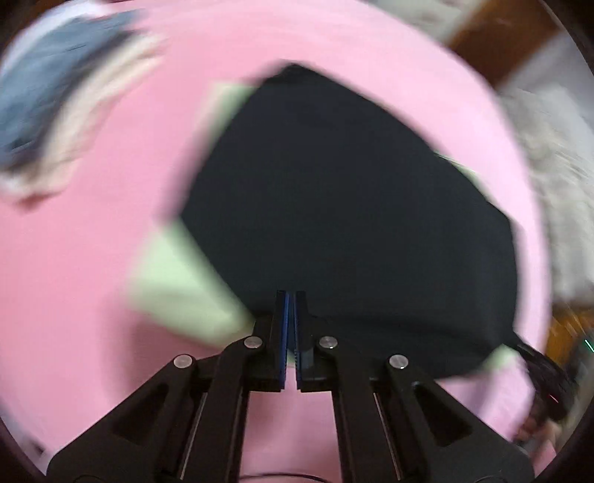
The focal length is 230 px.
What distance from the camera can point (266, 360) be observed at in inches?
2.90

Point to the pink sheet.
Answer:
(93, 297)

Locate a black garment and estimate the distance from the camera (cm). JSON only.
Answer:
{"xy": [353, 223], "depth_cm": 19.4}

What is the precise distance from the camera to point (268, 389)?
6.6cm

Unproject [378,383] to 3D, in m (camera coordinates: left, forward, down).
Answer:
(-0.029, 0.065, 0.049)

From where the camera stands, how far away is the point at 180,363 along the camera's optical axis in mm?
66

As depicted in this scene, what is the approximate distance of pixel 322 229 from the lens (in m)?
0.188

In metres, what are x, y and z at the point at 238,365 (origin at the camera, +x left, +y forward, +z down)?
(0.019, 0.066, 0.040)

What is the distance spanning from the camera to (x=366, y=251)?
18.8 centimetres

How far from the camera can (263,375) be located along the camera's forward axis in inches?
2.64

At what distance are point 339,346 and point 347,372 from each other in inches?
0.56

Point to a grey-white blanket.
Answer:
(550, 149)

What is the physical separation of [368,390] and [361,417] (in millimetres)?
11

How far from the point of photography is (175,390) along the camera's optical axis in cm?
5.3

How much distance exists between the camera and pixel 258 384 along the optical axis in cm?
6.6
